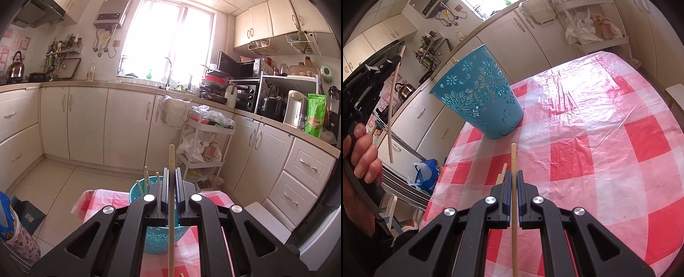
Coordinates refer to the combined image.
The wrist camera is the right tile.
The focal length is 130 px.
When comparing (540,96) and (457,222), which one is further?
(540,96)

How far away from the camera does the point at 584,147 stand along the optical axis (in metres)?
0.15

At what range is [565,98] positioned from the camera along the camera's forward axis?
222 millimetres

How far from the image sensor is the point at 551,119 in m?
0.21

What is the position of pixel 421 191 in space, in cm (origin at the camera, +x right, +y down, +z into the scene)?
(-54.1, 28.1, 58.1)

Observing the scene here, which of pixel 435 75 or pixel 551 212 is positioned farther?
pixel 435 75

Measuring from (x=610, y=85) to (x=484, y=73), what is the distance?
21.5 cm

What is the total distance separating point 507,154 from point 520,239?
13.7 cm

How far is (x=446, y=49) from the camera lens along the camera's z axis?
1.21m

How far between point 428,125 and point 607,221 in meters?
1.41

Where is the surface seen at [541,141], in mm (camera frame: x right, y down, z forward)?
(41, -3, 196)

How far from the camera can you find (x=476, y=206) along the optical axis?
0.230 feet

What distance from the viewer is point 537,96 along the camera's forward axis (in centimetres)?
27.6

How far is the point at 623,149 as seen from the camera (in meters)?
0.11

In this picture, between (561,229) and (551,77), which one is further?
(551,77)

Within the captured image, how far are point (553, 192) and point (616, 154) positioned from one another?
87mm

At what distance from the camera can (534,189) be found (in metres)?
0.09
